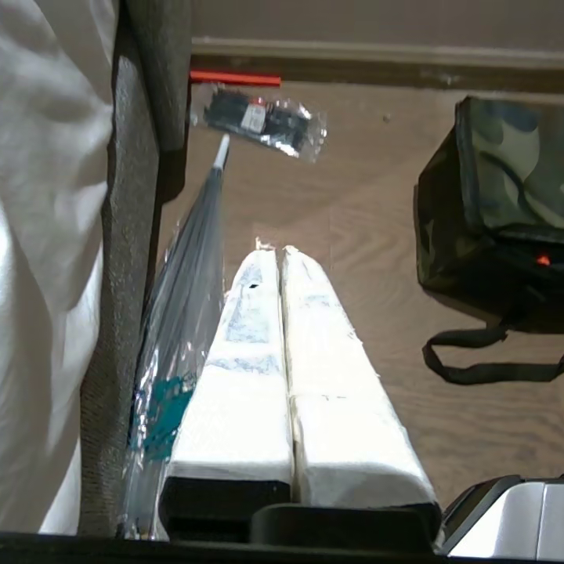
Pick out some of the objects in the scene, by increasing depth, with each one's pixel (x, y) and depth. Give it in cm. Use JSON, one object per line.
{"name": "clear plastic umbrella", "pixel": [184, 307], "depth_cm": 69.8}
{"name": "black item in plastic", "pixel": [226, 111], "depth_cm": 86.7}

